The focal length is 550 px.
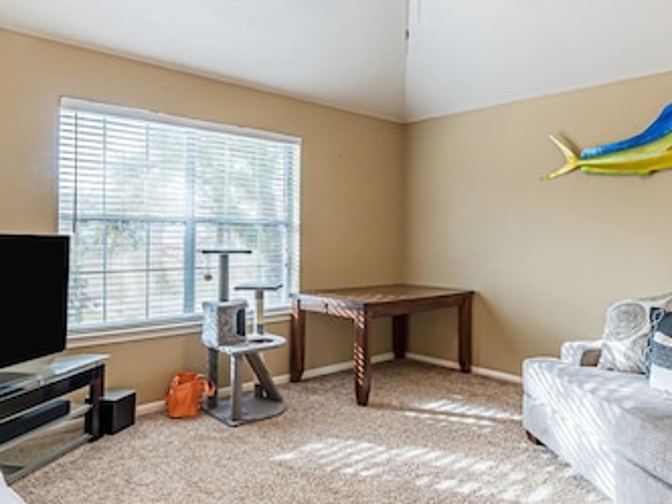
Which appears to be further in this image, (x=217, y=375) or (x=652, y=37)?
(x=217, y=375)

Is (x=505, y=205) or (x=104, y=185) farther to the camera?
(x=505, y=205)

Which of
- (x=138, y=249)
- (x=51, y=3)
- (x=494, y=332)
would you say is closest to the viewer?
(x=51, y=3)

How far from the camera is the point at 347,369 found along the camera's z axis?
486 centimetres

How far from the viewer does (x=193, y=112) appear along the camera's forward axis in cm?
400

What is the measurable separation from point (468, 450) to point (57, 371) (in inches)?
87.9

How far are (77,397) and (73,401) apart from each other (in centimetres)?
4

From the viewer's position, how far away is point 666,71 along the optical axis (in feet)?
11.1

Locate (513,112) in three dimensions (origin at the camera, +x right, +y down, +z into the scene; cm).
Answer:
(147, -115, 435)

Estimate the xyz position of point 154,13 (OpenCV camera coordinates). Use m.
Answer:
(-1.08, -1.45, 3.39)

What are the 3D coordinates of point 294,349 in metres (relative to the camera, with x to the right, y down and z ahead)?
(-0.30, 0.76, 4.47)

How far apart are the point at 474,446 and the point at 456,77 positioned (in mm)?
2902

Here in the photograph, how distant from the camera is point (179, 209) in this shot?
4.02 metres

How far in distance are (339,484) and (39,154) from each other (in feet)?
8.24

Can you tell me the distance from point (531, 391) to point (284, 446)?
1.42 metres

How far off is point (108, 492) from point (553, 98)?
381 cm

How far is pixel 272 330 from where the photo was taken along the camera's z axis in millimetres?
4520

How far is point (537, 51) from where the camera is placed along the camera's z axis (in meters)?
3.80

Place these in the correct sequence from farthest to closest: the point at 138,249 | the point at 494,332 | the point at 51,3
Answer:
the point at 494,332 > the point at 138,249 > the point at 51,3

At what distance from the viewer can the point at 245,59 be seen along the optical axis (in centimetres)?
398

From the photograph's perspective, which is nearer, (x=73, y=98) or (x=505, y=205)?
(x=73, y=98)

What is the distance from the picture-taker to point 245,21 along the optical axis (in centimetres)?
364

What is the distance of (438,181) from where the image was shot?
500 centimetres
